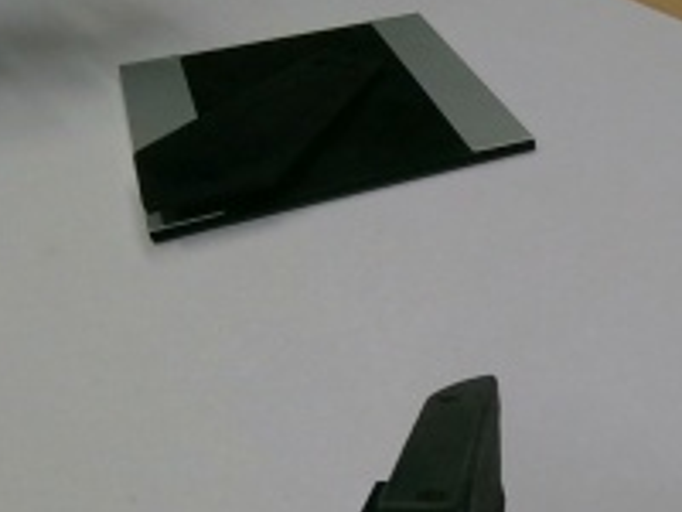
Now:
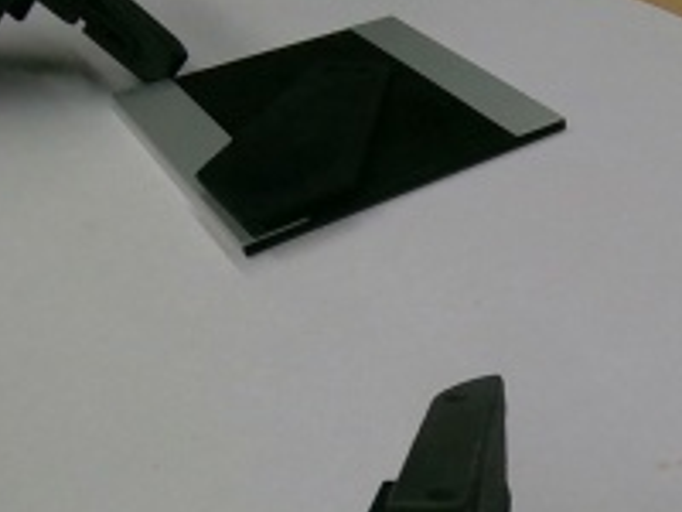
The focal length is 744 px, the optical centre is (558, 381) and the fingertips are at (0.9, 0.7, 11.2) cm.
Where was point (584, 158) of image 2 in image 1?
[558, 171]
